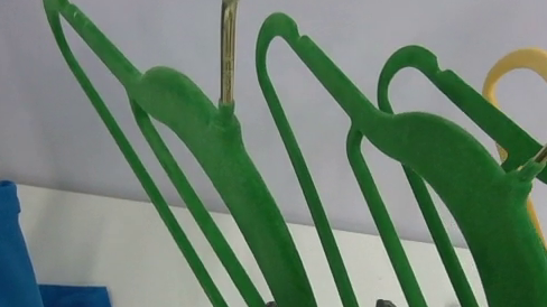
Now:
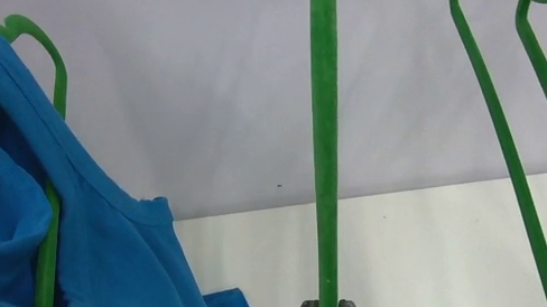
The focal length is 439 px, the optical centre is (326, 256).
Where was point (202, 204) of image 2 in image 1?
[92, 180]
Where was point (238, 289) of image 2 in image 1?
[104, 288]
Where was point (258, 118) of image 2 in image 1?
hidden
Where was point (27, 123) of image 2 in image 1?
out of view
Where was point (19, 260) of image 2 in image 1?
out of view
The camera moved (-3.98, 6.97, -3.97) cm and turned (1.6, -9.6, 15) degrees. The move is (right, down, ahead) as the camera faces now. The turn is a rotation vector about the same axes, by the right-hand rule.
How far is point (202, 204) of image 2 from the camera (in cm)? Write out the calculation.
Match in image 1: (92, 180)
Lens distortion: small
Without the rotation = (92, 180) rotated by (-1.6, 9.6, -15) degrees = (170, 247)
Shift in y = 247 - 204 = 43 px
Pixels from centre = 247 - 256 = -9 px
Depth = (focal length * move down - pixels from centre * move ahead) / shift = (439 * 6.97 - (-9) * (-3.97)) / 43 = (3059.83 - 35.73) / 43 = 3024.1 / 43 = 70.3 cm
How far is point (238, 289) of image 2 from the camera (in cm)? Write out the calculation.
Match in image 1: (104, 288)
Lens distortion: small
Without the rotation = (104, 288) rotated by (-1.6, 9.6, -15) degrees = (204, 342)
Shift in y = 342 - 289 = 53 px
Pixels from centre = 342 - 256 = 86 px
Depth = (focal length * move down - pixels from centre * move ahead) / shift = (439 * 6.97 - 86 * (-3.97)) / 53 = (3059.83 - (-341.42)) / 53 = 3401.25 / 53 = 64.2 cm
